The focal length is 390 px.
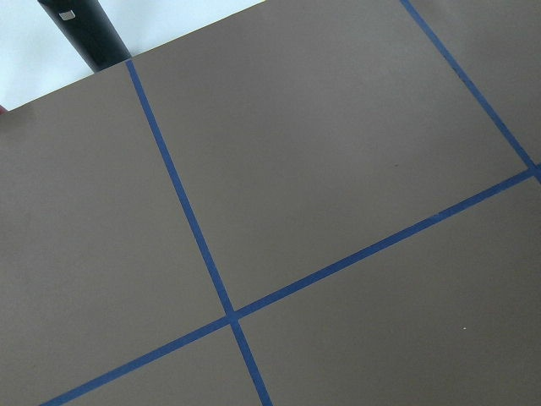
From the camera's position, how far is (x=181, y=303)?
1.506 feet

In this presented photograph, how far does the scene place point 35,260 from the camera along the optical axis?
491 millimetres

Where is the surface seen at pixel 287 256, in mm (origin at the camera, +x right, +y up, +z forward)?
(21, -62, 466)

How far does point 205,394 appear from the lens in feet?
1.396

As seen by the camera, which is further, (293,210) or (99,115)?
(99,115)

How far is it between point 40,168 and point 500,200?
589mm

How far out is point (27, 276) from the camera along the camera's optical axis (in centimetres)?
48.6

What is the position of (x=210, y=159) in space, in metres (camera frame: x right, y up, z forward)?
(-0.078, 0.059, 0.515)

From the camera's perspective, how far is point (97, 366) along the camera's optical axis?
44.4cm

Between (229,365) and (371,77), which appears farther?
(371,77)

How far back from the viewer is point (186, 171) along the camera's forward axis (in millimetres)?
513

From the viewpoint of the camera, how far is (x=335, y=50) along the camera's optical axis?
552 millimetres

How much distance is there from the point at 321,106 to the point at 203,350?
0.340m

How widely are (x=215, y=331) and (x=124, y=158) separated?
0.258 metres

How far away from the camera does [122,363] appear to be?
1.455 feet

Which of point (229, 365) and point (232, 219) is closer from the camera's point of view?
point (229, 365)

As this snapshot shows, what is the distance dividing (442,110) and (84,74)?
0.583 m

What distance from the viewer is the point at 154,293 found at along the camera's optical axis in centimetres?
46.5

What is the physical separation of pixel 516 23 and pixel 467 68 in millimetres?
104

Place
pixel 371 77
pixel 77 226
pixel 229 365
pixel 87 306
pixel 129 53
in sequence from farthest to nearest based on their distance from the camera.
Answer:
pixel 129 53 → pixel 371 77 → pixel 77 226 → pixel 87 306 → pixel 229 365

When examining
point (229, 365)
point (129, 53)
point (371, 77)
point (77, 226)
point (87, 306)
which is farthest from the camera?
point (129, 53)

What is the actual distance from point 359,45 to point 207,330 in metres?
0.429

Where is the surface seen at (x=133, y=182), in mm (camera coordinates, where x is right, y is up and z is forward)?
(-180, 29, 514)
